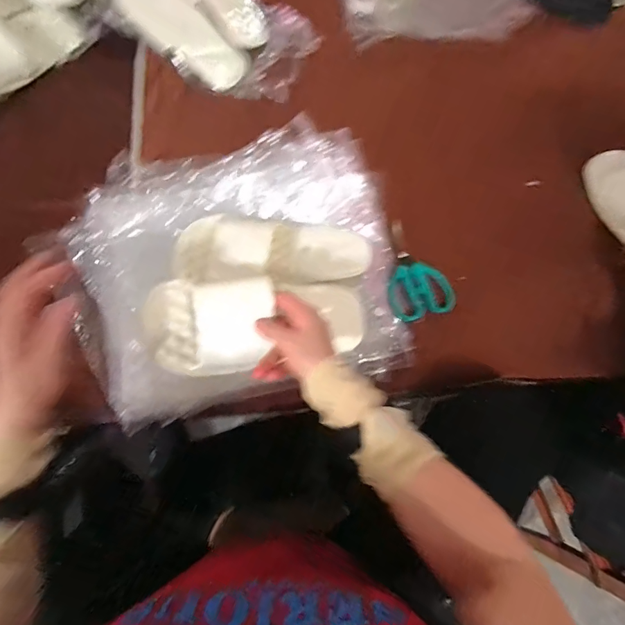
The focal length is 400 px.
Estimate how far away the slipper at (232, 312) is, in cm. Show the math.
Edge pixels: (144, 329), (365, 322)
True span across the line of sight ≈ 26.9 cm
Span in pixels = √((365 − 144)² + (329 − 322)²) = 221 px
Depth = focal length × true span / span in pixels = 400 × 26.9 / 221 = 48.7 cm
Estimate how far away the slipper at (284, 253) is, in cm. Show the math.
Edge pixels: (174, 248), (372, 251)
True span across the line of sight ≈ 28.0 cm
Span in pixels = √((372 − 174)² + (251 − 248)²) = 198 px
Depth = focal length × true span / span in pixels = 400 × 28.0 / 198 = 56.6 cm
